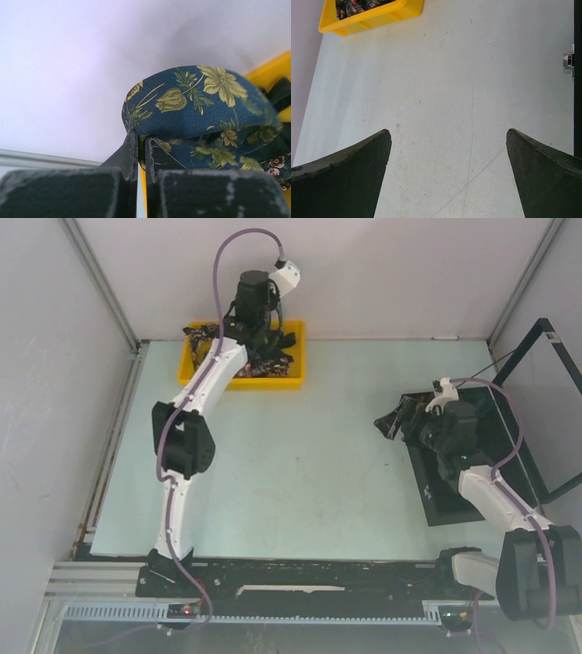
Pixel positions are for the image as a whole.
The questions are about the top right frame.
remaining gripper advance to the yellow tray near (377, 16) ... 13.7 inches
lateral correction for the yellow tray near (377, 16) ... left: 6.1 inches
